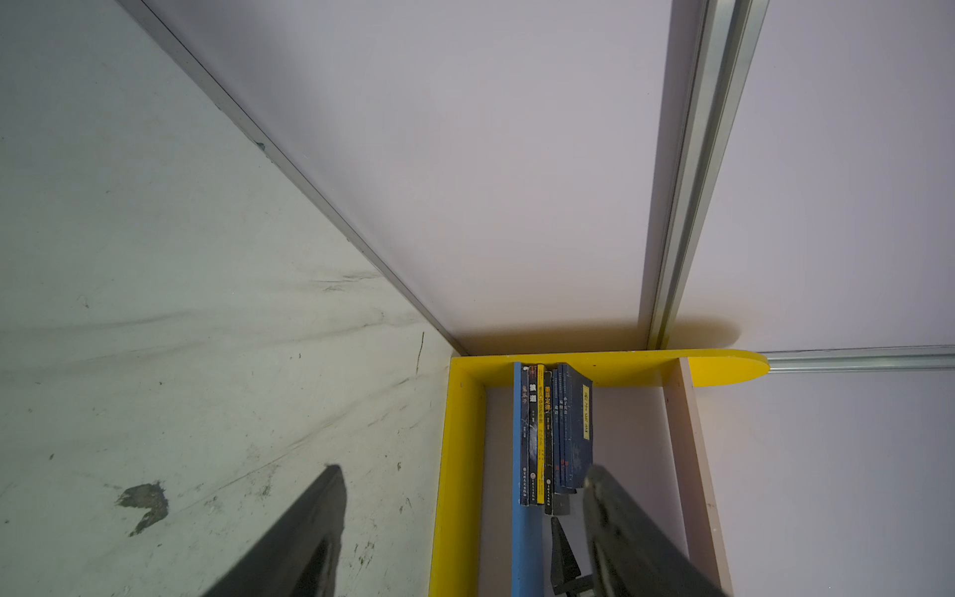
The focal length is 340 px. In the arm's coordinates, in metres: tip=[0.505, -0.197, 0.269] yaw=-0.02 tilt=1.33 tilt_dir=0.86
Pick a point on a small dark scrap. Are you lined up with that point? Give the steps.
Small dark scrap: at (144, 496)
Where the gripper would land if it went straight down: (21, 469)
Error right in the image ≈ 0.059 m
Error up in the image ≈ -0.018 m
Image right, in the arm's axes = (cos(yaw), sin(yaw)) = (cos(-0.02), sin(-0.02)) = (1.000, -0.020)
Image up, in the arm's axes = (-sin(yaw), cos(yaw)) = (0.020, 1.000)
Move = error right × image right + error up × image up = 0.059 × (1.000, -0.020) + (-0.018) × (0.020, 1.000) = (0.059, -0.019) m
New position = tip + move = (0.505, -0.197) + (0.059, -0.019) = (0.564, -0.216) m
Distance to move = √(0.059² + (-0.019)²) = 0.062 m
Lined up (within 0.02 m)? 0.062 ≥ 0.02, so no
